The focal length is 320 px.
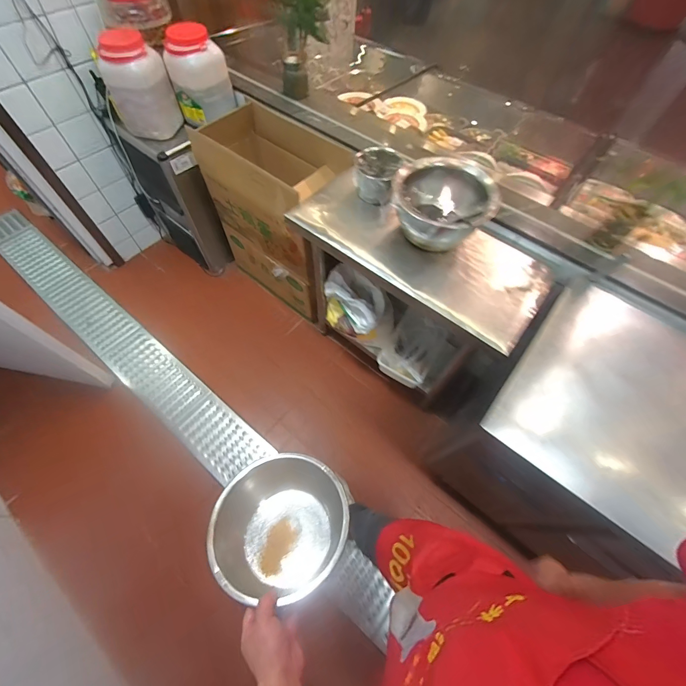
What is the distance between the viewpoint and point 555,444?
0.735 metres

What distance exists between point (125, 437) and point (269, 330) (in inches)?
33.42

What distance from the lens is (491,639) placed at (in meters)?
0.294

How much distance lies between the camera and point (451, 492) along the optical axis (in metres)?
1.347

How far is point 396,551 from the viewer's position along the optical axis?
2.412 feet

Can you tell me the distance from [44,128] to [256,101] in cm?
93.9

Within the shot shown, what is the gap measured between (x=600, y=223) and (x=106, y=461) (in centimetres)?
211.3

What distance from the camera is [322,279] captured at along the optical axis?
1.321 meters

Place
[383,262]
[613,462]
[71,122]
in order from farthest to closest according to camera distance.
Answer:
1. [71,122]
2. [383,262]
3. [613,462]

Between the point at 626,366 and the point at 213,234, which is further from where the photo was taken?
the point at 213,234

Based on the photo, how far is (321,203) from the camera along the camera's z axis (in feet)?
3.675

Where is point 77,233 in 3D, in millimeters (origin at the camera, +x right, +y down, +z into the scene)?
(-1404, -580, 1702)

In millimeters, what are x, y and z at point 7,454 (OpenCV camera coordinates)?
(-1437, 479, 1374)

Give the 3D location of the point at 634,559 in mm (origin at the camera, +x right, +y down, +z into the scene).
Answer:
(663, 491, 730)

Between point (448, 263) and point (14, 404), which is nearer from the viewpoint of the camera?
point (448, 263)

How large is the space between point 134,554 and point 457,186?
173.4 cm

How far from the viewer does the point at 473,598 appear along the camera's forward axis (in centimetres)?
40.8

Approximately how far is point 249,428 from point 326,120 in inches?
52.69

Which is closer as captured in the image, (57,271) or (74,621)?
(74,621)

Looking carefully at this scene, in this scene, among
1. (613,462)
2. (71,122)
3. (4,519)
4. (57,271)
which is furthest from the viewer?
(57,271)

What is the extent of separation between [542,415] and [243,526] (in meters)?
0.705

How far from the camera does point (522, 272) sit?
3.265 ft

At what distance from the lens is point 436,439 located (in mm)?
1456
